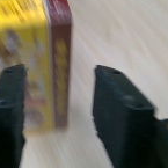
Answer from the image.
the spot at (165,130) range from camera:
0.07 metres
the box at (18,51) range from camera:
0.13 metres
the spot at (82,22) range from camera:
0.29 metres
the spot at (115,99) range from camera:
0.08 metres
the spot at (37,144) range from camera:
0.20 metres
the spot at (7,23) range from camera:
0.12 metres
